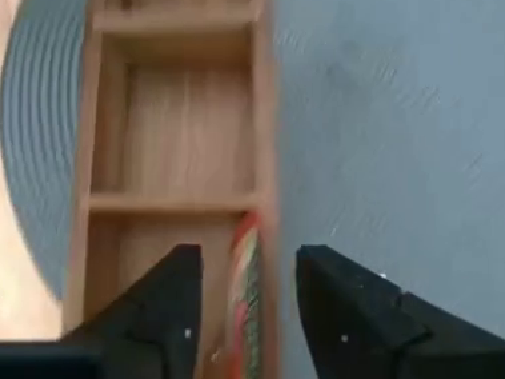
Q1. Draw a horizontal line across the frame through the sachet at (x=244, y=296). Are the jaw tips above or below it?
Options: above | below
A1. above

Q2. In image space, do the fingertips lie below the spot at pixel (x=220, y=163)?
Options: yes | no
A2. yes

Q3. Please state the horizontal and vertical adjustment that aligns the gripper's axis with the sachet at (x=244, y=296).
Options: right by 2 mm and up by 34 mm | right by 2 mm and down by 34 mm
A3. right by 2 mm and down by 34 mm

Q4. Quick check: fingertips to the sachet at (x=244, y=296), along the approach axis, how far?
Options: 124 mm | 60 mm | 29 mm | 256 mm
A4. 29 mm

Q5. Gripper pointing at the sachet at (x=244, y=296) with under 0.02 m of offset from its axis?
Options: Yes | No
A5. No

